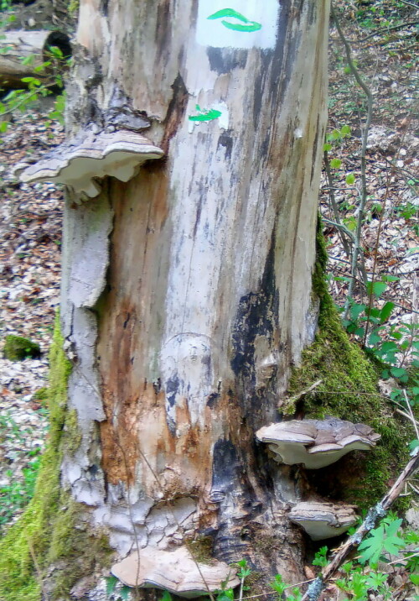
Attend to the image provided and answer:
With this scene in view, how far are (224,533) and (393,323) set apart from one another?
12.0ft

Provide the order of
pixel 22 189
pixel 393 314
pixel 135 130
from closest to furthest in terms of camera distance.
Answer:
1. pixel 135 130
2. pixel 393 314
3. pixel 22 189

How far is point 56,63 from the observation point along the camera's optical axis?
29.9 feet

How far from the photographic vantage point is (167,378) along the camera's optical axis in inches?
106

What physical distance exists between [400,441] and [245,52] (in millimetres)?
2318

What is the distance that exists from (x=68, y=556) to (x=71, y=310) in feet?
4.30

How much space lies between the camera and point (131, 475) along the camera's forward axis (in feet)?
9.09

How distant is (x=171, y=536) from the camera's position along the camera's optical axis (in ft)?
8.86

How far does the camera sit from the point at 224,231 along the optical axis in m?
2.62

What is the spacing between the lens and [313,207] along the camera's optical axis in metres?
3.03

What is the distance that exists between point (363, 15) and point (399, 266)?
866 cm

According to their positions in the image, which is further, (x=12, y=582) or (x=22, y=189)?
(x=22, y=189)

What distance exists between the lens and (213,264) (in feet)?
8.64

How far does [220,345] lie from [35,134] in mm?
9189

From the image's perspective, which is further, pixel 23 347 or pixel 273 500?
pixel 23 347

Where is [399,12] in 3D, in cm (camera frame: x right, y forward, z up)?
(428, 1194, 649)

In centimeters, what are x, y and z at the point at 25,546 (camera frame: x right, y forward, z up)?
(-106, 304, -141)

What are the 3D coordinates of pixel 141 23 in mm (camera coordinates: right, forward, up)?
(-327, 2533, 1326)

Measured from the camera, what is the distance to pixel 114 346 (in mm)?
2777

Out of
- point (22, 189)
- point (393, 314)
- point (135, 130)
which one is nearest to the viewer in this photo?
point (135, 130)

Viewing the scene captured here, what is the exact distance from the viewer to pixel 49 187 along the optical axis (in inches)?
383

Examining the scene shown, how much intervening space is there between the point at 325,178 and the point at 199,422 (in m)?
7.31

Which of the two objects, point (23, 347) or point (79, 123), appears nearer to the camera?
point (79, 123)
